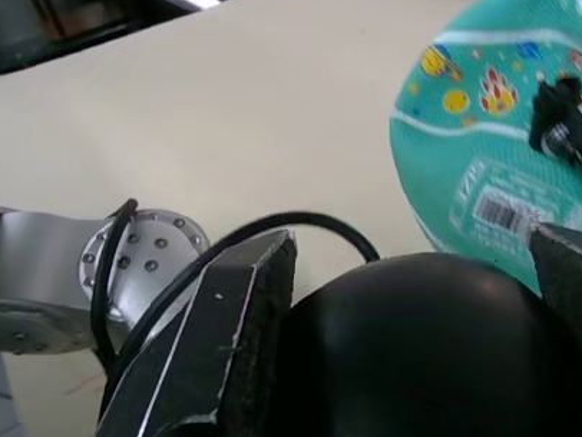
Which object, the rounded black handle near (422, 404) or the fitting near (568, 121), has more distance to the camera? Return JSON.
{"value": "fitting"}
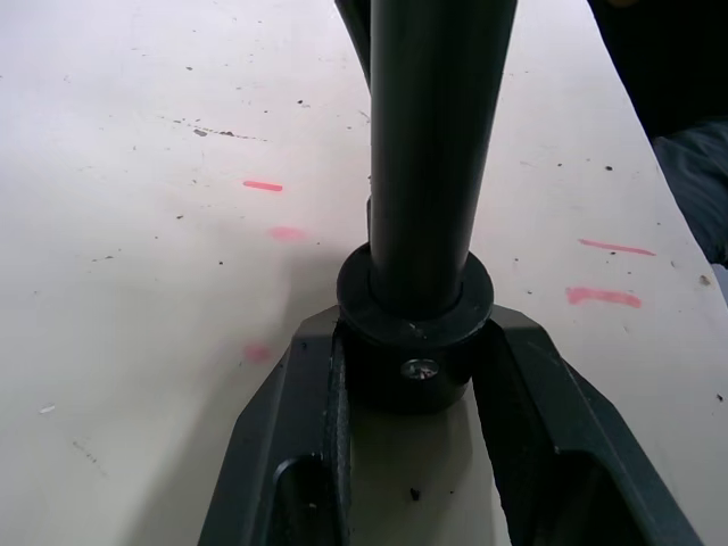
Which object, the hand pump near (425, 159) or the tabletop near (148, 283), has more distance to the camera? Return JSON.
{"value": "tabletop"}
